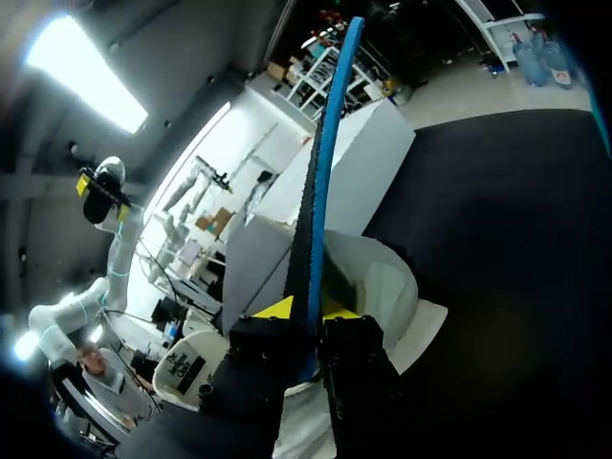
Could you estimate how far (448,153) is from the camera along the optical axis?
0.228m

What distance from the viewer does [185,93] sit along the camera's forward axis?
3106mm

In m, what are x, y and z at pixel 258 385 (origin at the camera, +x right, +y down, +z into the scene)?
(-0.016, 0.053, 0.050)

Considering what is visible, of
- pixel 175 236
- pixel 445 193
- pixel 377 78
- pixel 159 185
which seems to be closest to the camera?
pixel 445 193

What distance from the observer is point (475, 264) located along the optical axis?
13.0 centimetres

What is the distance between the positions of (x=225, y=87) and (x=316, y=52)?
2.629 m

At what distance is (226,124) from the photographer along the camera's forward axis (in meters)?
4.133

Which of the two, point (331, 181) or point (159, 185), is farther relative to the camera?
point (159, 185)

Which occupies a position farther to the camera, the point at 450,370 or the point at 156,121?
the point at 156,121

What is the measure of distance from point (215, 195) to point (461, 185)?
14.732 ft

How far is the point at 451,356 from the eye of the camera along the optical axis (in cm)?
10.2

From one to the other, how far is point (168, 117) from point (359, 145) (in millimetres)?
4870

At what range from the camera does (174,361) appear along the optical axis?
0.097m

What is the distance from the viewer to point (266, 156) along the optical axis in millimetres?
4517

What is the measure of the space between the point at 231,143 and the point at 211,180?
3.393 m

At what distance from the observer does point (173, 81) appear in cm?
242.6

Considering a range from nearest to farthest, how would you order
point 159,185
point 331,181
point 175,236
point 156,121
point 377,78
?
point 331,181 < point 175,236 < point 377,78 < point 156,121 < point 159,185

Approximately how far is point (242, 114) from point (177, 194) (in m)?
3.869

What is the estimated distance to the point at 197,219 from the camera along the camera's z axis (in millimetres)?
3831

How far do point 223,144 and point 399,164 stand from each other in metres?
4.787

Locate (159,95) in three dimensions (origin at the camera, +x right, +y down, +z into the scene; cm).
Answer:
(-274.4, -240.6, 237.1)

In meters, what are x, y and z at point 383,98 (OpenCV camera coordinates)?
(0.133, -0.222, 0.287)

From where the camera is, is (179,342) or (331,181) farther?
(331,181)
